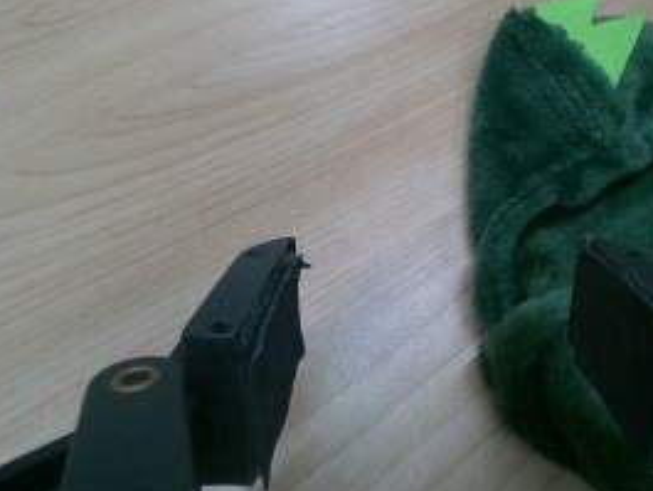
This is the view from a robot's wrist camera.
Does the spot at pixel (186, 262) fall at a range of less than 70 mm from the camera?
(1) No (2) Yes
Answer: 1
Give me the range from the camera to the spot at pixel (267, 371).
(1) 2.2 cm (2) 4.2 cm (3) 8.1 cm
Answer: 3
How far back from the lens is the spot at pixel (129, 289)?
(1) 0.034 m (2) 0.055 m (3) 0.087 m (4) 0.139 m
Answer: 4
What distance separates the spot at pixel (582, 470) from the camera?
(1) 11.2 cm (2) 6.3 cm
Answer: 1
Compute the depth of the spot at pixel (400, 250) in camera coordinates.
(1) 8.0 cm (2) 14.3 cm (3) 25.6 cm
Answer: 2
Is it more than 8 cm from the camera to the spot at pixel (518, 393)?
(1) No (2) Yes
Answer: 2
